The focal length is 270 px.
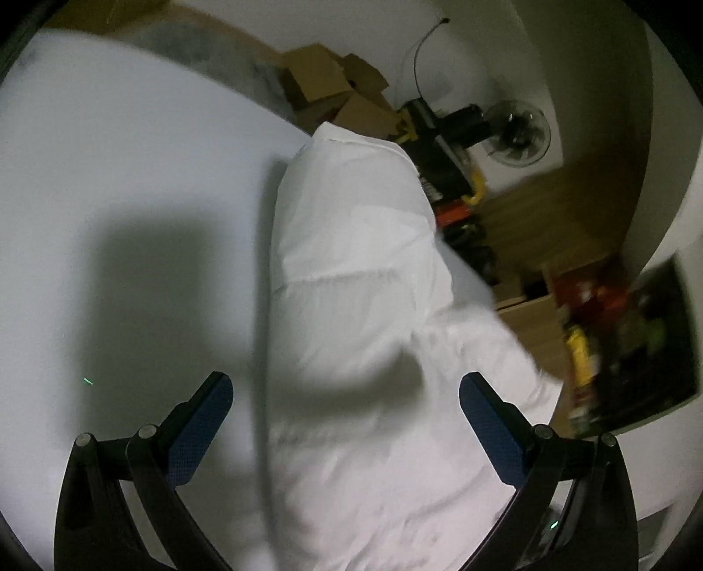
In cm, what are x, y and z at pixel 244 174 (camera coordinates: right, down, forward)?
(-8.0, -9.4, 18.6)

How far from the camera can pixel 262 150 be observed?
0.21 metres

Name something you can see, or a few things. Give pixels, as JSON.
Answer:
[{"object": "bench", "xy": [110, 185]}]

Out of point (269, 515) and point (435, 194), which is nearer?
point (269, 515)

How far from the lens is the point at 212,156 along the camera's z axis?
0.17 m

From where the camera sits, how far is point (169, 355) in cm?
11.8

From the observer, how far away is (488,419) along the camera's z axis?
78 mm

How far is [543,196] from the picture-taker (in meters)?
1.71

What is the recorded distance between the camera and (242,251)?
17.0 cm

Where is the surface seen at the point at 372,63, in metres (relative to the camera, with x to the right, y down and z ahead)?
(0.144, -1.260, 1.062)

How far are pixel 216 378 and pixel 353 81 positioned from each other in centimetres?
131.7

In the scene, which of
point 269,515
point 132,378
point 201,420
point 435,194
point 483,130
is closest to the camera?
point 201,420

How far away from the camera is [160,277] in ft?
0.40

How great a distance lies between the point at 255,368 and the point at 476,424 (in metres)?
0.13

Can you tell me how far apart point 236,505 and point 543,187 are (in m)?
2.58

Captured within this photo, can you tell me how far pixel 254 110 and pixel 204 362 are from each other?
243mm

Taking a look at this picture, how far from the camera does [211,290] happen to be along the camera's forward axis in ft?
0.48

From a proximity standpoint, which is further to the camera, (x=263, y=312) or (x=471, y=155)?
(x=471, y=155)
